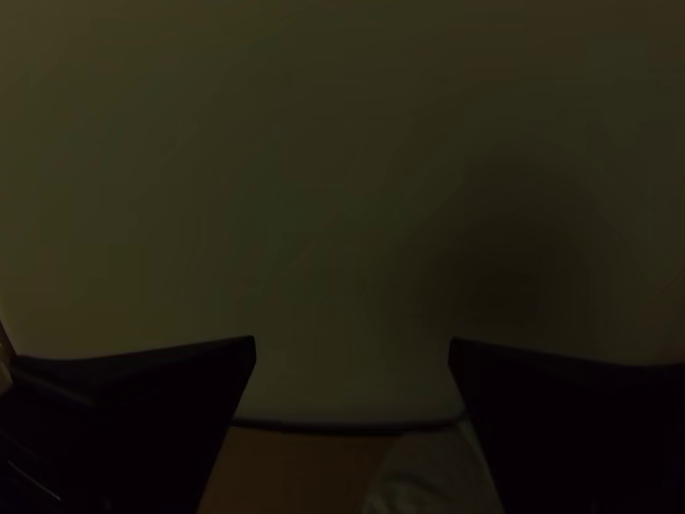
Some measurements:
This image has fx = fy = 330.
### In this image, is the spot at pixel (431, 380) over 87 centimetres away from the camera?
No

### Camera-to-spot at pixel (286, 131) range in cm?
24.0 centimetres

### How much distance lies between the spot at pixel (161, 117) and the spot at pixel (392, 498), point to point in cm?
47.3 centimetres

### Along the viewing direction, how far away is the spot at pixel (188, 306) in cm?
31.7 centimetres

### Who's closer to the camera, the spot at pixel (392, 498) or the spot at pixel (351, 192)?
The spot at pixel (351, 192)

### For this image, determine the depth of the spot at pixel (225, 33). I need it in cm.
19.6 centimetres

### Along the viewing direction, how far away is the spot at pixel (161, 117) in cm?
22.5 centimetres

